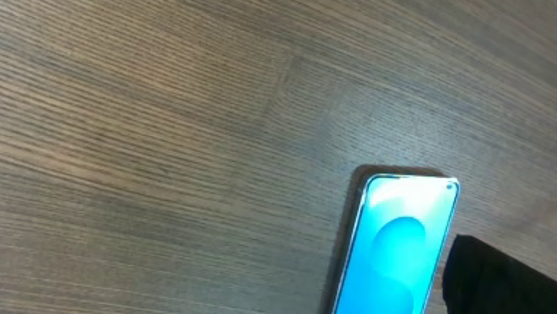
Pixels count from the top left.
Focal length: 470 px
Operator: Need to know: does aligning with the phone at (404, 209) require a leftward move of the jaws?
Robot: No
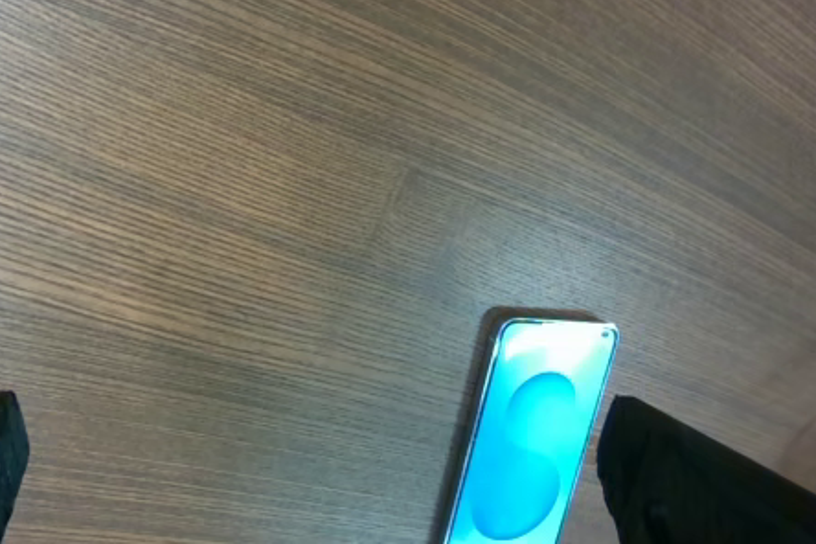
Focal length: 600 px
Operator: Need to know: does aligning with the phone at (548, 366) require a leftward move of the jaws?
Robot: No
